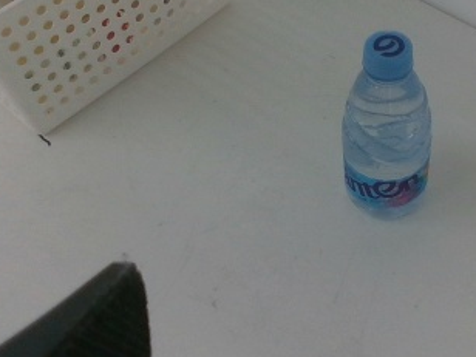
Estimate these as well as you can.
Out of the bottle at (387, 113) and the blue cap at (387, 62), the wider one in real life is the bottle.
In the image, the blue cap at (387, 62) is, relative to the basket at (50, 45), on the right.
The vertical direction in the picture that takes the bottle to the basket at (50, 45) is up.
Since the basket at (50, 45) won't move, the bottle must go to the left in the image to meet it.
